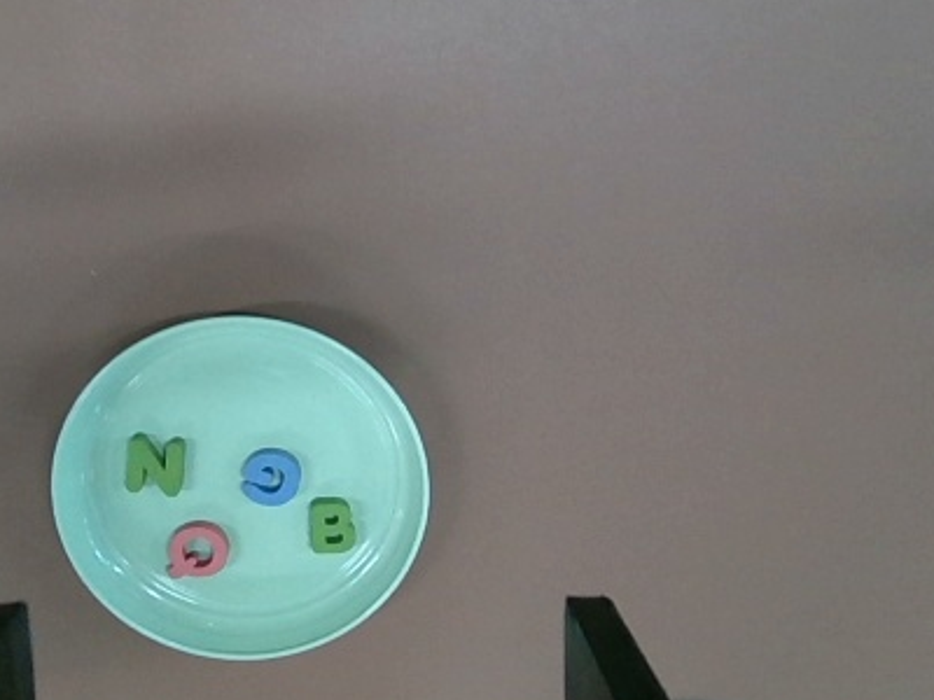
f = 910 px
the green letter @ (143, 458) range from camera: 0.484 meters
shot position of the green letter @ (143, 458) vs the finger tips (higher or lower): Higher
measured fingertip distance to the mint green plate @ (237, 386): 0.322 meters
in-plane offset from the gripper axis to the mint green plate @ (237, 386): Left by 0.050 meters; down by 0.030 meters
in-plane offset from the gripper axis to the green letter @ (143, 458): Left by 0.101 meters; down by 0.070 meters
